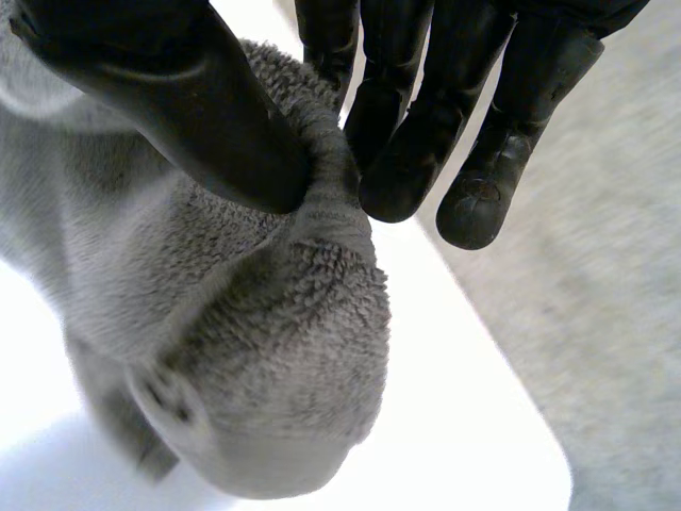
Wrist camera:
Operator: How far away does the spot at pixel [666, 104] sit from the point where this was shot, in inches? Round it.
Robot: It's roughly 20 in from the lens.
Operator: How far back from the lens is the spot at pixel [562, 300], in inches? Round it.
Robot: Roughly 24 in from the viewpoint.
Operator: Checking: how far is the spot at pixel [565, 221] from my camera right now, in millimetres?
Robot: 595 mm.
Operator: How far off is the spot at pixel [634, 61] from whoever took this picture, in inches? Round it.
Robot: Somewhere near 20 in.
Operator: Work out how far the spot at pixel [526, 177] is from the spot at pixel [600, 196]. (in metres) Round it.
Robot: About 0.10 m, straight-line.
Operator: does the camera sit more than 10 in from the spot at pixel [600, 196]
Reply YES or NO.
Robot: YES
